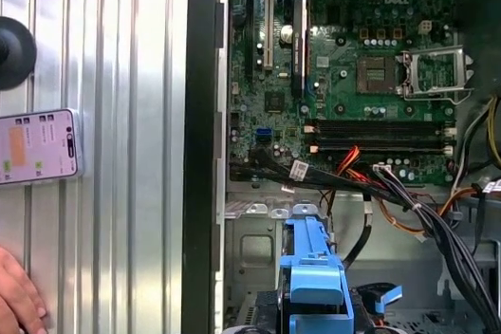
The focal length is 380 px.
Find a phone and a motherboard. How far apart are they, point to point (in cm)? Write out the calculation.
Phone: at (33, 147), depth ≈ 41.6 cm
Motherboard: at (328, 33), depth ≈ 41.2 cm
Offset across the image ≈ 35.1 cm
Depth offset = 41.6 - 41.2 = 0.4 cm
Total distance = √(offset across the image² + depth offset²) = √(35.1² + 0.4²) = 35.1 cm
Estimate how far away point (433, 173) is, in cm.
40.7
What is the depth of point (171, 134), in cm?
42.4
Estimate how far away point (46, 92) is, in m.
0.426
